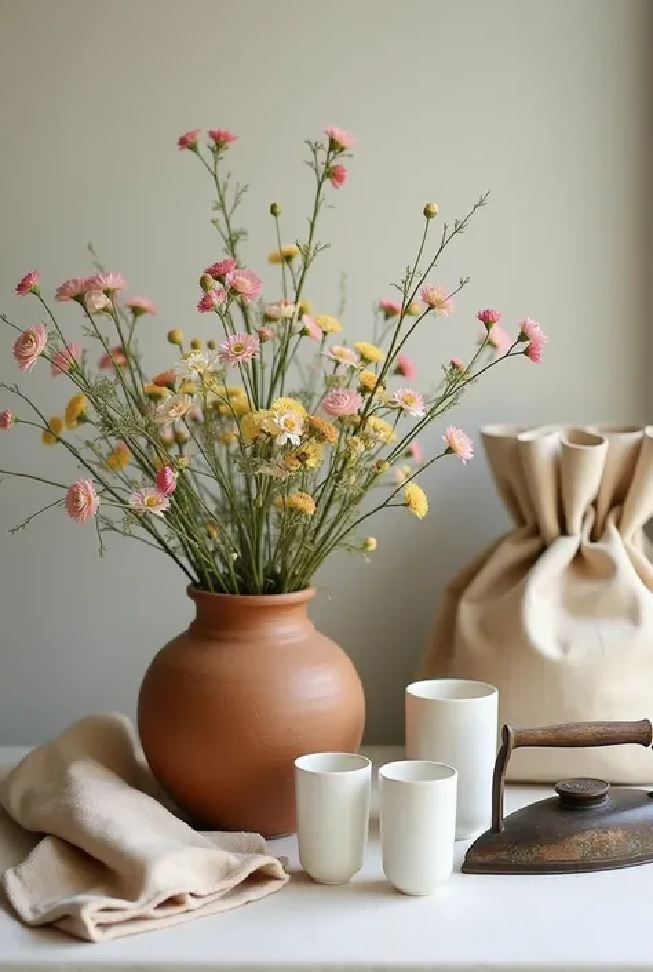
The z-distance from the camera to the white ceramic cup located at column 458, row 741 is 5 feet.
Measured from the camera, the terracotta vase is 5 feet away.
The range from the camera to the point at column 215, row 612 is 5 feet.
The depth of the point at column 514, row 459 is 6 feet.
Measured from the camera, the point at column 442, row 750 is 5 feet away.
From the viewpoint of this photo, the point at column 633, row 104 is 6 feet away.
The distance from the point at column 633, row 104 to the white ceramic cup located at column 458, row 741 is 2 feet.
